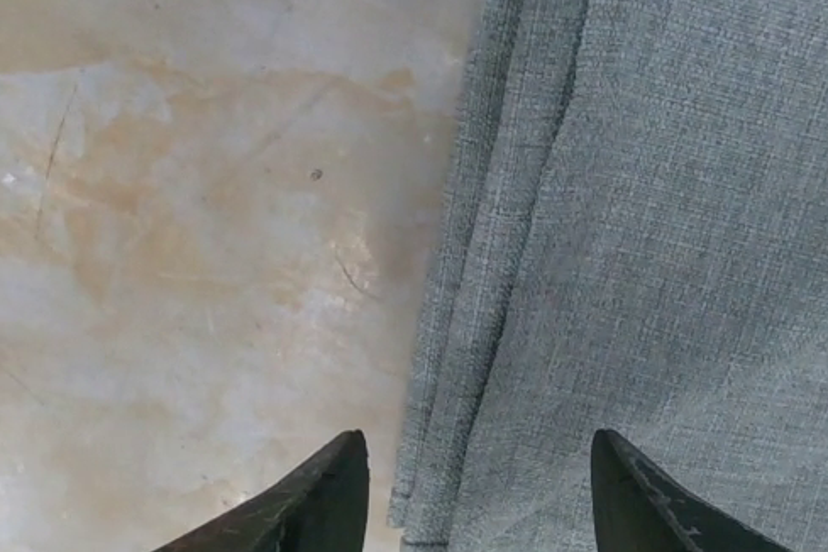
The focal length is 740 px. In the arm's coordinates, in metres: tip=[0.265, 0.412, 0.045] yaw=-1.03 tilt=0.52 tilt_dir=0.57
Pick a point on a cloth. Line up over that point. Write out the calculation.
Cloth: pixel (823, 258)
Going straight down, the gripper lands at: (481, 408)
Offset right in the picture ≈ 0.071 m
Offset up in the picture ≈ 0.035 m
Picture right, in the arm's axes = (cos(yaw), sin(yaw)) = (cos(-1.03), sin(-1.03)) = (0.515, -0.857)
Picture up, in the arm's axes = (-sin(yaw), cos(yaw)) = (0.857, 0.515)
Move = offset right × picture right + offset up × picture up = 0.071 × (0.515, -0.857) + 0.035 × (0.857, 0.515) = (0.067, -0.043) m
New position = tip + move = (0.265, 0.412) + (0.067, -0.043) = (0.332, 0.369) m
Length of the move = √(0.067² + (-0.043)²) = 0.080 m
Lined up before the move (within 0.02 m)? 0.080 ≥ 0.02, so no
